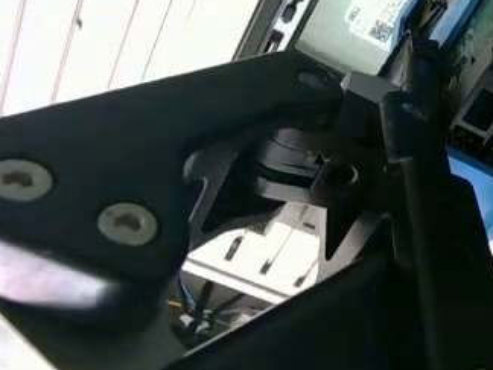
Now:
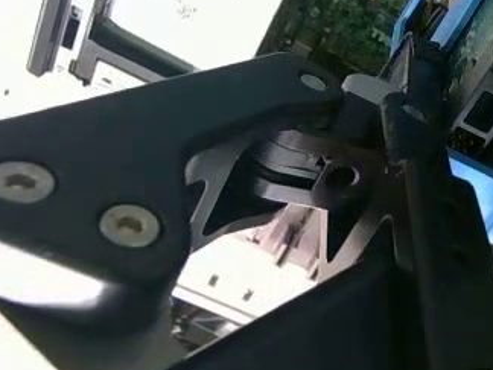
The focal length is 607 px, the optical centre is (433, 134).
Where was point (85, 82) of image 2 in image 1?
hidden
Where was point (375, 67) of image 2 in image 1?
hidden
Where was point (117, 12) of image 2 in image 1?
[312, 34]
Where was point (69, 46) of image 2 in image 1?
hidden
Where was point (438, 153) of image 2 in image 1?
on the gripper
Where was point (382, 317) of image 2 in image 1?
on the gripper
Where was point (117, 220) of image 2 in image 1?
on the gripper
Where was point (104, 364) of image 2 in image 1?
on the gripper
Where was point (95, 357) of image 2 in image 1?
on the gripper
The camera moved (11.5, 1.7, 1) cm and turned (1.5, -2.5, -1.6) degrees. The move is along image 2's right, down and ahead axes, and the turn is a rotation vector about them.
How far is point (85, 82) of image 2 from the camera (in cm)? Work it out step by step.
Match in image 1: hidden, so can't triangulate
Depth ≈ 32.4 cm
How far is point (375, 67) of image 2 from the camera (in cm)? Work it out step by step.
Match in image 1: hidden, so can't triangulate
Depth ≈ 47.6 cm
